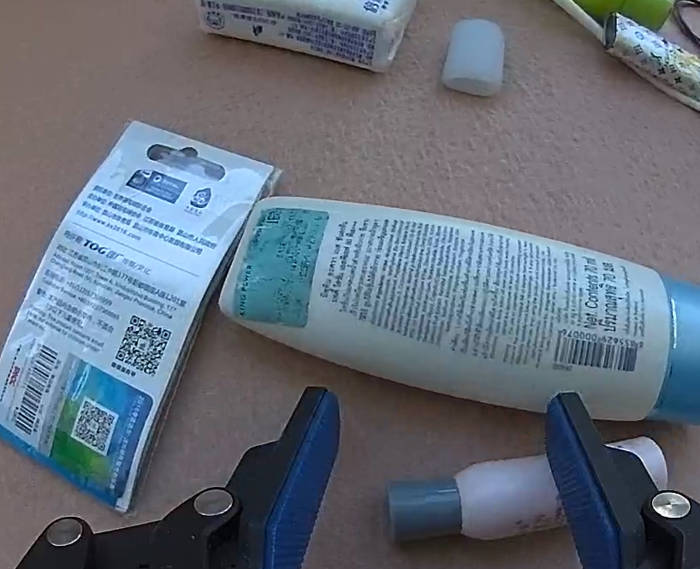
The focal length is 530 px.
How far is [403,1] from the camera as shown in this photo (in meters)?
0.16

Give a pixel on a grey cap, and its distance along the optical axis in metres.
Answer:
(425, 508), 0.114 metres

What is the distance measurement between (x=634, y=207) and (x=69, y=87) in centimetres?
21.8

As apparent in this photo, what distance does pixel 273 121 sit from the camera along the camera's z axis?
0.17 metres

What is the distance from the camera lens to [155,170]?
0.15 meters

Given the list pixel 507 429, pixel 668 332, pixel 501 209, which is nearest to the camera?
pixel 668 332

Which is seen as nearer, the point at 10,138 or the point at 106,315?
the point at 106,315

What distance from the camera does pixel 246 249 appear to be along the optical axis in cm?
13.1

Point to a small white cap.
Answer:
[473,59]

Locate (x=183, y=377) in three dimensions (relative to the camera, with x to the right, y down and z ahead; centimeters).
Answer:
(-4.6, 2.5, 13.8)

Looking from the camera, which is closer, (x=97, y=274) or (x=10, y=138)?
(x=97, y=274)

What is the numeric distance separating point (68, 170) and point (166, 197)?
4.6 centimetres

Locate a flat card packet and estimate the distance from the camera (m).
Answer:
[131,311], 0.136 m

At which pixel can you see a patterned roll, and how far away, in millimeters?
(670, 64), 177 millimeters

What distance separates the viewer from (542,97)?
0.592 ft

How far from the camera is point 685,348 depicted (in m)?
0.11

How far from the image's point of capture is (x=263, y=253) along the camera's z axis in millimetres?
129

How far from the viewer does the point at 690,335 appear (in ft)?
0.38

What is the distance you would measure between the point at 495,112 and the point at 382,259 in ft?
0.29

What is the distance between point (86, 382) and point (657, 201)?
19.5 centimetres

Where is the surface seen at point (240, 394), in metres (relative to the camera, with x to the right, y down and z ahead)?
(-0.030, 0.029, 0.137)
